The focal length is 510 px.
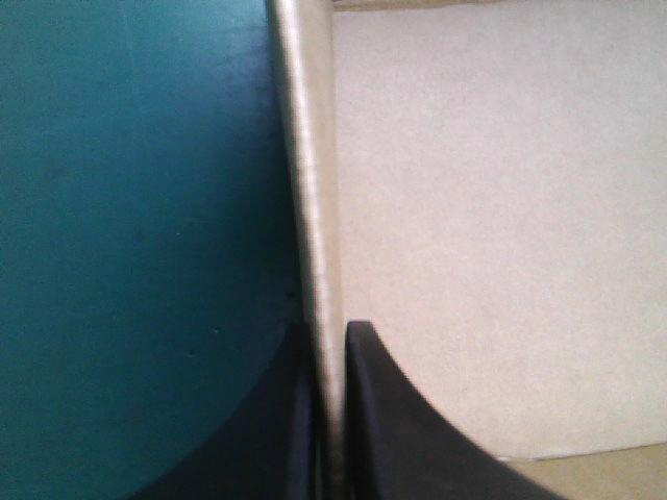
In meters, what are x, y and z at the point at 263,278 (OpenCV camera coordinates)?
(-0.024, 0.020, 0.185)

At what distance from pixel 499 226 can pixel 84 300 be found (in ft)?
0.483

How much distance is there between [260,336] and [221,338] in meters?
0.014

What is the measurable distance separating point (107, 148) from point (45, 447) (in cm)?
11.2

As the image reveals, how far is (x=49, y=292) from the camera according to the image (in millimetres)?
178

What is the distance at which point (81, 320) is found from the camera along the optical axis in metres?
0.182

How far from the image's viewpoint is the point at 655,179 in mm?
186

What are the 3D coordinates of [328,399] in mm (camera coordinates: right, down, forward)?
(0, 32, 93)

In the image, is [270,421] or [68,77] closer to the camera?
[270,421]

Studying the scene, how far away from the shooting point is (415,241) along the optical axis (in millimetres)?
180

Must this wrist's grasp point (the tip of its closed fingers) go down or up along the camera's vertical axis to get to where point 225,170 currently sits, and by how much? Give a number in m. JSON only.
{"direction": "up", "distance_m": 0.050}

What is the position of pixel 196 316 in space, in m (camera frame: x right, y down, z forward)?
(-0.048, 0.033, 0.186)

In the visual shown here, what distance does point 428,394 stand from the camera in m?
0.191

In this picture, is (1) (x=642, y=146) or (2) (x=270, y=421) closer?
(2) (x=270, y=421)

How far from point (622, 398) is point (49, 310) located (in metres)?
0.215

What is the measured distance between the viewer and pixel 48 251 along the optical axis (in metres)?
0.176

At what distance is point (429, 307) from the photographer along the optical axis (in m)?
0.185

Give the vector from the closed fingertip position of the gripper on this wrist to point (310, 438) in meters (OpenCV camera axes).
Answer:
(-0.004, 0.000, -0.044)

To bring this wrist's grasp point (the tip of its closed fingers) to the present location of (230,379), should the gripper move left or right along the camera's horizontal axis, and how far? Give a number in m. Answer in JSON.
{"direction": "left", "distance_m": 0.038}

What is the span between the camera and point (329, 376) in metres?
0.093

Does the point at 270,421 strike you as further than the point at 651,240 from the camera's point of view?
No

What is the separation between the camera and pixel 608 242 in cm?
19.0

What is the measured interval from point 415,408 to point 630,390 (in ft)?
0.538

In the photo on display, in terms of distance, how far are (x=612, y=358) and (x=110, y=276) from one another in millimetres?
188

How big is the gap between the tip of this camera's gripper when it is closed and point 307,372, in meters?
0.029
